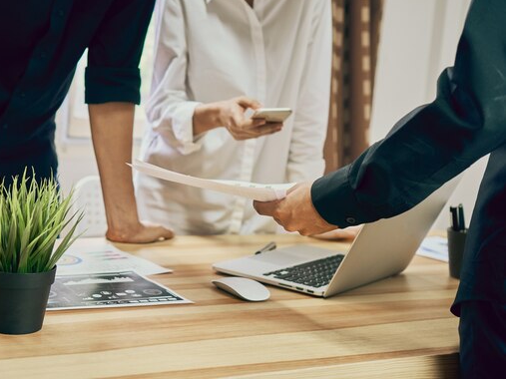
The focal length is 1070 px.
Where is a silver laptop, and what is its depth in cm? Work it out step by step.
Position in the image: (351, 266)
Endpoints: (218, 270), (453, 190)
Size in the image = √((453 − 218)² + (270 − 190)²) = 248 px
True size ≈ 37.3 cm
Depth = focal length × true size / size in the image = 1070 × 37.3 / 248 = 160.9 cm
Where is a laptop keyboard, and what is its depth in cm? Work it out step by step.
Position in the image: (310, 271)
Endpoints: (263, 274), (338, 265)
Size in the image = √((338 − 263)² + (274 − 265)²) = 76 px
True size ≈ 11.4 cm
Depth = focal length × true size / size in the image = 1070 × 11.4 / 76 = 160.5 cm
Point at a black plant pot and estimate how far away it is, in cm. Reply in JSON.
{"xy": [14, 299], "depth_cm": 125.4}
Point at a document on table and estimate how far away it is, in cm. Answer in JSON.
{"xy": [97, 291], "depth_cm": 144.2}
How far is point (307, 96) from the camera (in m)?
2.168
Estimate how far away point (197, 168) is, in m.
2.058
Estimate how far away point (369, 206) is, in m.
1.321
